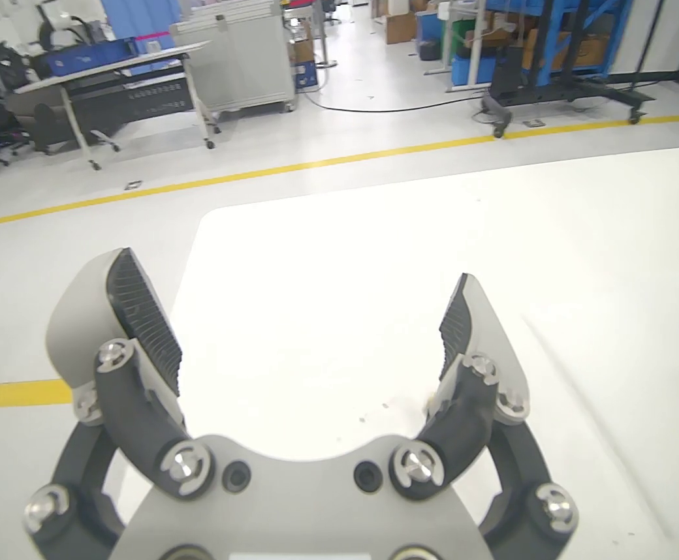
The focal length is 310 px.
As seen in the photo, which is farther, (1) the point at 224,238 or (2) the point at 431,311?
(1) the point at 224,238

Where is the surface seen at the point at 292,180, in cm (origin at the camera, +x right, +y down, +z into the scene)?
(-31.1, -65.9, 201.6)

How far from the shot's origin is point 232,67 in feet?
8.749

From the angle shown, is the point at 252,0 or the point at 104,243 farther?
the point at 252,0

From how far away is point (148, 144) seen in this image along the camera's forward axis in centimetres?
271.7

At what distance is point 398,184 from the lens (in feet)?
1.643

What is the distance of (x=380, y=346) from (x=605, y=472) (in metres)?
0.193

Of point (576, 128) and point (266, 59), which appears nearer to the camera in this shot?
point (576, 128)

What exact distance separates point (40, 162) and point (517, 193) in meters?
4.144

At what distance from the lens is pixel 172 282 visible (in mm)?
1479

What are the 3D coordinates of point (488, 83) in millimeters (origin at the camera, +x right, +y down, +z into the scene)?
(1324, -1736, 2724)

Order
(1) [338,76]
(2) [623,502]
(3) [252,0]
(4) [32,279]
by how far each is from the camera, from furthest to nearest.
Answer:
(1) [338,76] > (3) [252,0] > (4) [32,279] > (2) [623,502]

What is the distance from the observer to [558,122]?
6.960 feet

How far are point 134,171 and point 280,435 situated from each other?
112.22 inches

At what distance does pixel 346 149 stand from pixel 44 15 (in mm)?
3708

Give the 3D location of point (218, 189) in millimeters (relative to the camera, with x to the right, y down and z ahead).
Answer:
(-821, -614, 2020)

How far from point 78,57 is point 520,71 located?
332.0cm

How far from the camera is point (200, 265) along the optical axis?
0.412m

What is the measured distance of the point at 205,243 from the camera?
0.439 meters

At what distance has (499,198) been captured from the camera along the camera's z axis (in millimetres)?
458

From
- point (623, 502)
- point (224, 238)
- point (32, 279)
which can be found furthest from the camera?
point (32, 279)

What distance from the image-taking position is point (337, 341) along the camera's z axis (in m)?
0.326

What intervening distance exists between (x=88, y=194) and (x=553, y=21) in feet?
12.085
